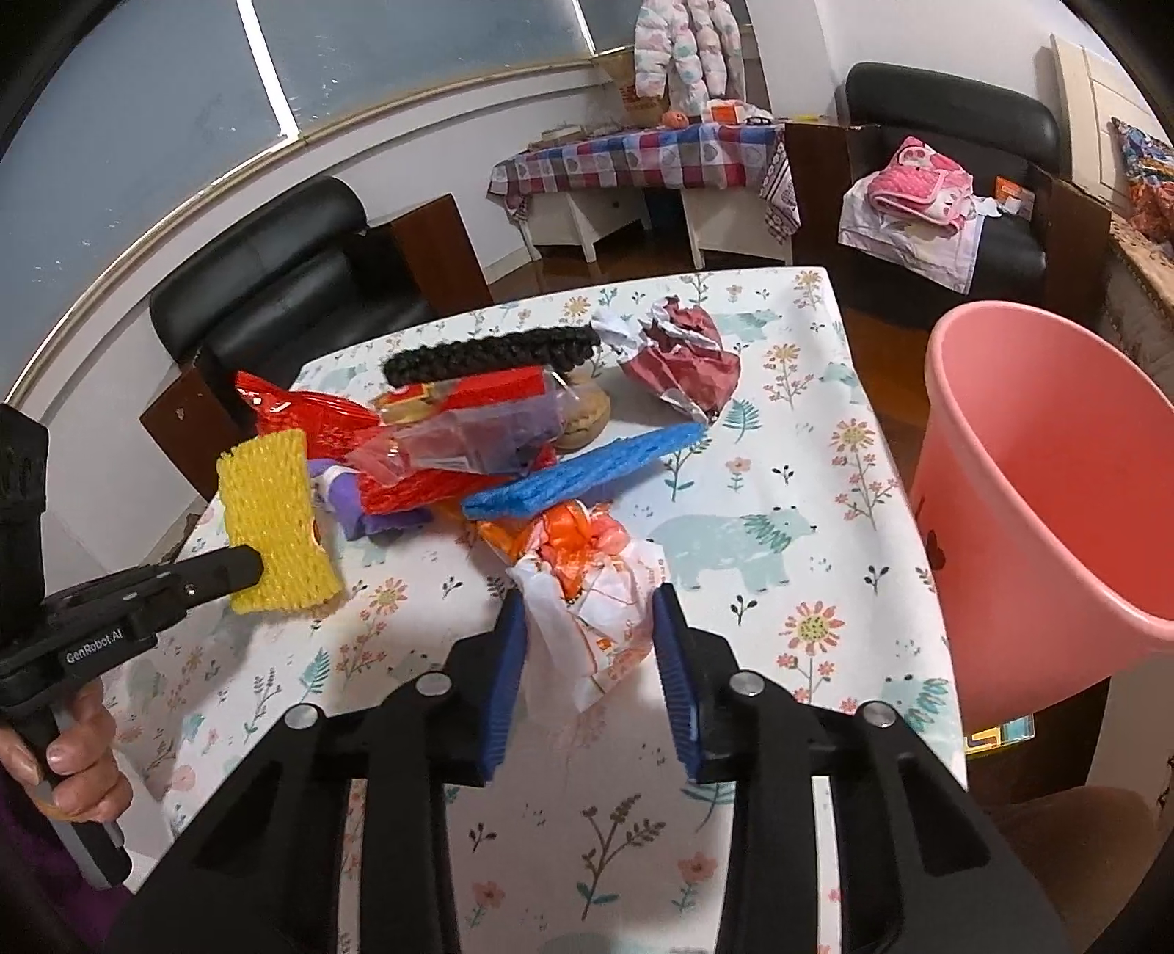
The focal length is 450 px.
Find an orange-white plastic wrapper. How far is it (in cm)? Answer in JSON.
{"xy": [585, 581], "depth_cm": 12.3}
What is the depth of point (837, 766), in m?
0.061
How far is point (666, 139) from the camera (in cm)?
108.9
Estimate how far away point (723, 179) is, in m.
1.082
